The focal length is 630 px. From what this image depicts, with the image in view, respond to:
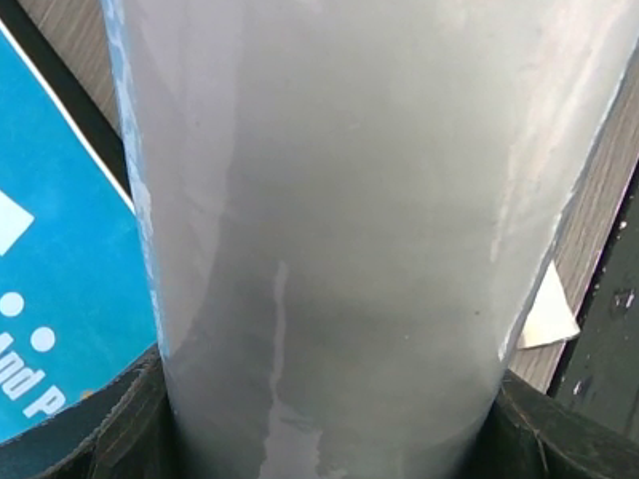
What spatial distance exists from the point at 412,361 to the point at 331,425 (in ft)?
0.05

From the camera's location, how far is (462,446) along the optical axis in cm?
10.0

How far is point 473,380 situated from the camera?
8.8 centimetres

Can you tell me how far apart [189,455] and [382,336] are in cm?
5.4

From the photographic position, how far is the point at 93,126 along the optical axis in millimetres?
333

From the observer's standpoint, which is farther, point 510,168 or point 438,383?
point 438,383

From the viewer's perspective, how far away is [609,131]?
0.34 m

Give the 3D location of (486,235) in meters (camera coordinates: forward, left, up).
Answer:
(0.068, -0.018, 0.000)

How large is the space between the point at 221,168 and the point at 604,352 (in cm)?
30.4

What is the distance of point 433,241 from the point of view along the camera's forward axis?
0.218 feet

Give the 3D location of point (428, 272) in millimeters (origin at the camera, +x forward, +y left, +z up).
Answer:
(69, -12, -4)

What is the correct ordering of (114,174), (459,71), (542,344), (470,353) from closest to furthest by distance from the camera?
(459,71)
(470,353)
(542,344)
(114,174)

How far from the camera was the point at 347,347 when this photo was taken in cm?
7.6

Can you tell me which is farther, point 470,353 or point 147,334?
point 147,334

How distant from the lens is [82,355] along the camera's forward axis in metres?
0.30

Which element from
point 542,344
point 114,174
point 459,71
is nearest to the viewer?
point 459,71

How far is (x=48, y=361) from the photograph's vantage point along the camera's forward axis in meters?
0.30

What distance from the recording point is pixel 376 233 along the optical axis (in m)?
0.07

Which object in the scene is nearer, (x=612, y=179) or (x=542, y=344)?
(x=542, y=344)

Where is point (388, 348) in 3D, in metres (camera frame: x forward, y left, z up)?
(0.076, -0.009, -0.013)

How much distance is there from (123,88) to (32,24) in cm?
32.2

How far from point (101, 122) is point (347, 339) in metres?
0.30

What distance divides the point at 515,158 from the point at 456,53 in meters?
0.01
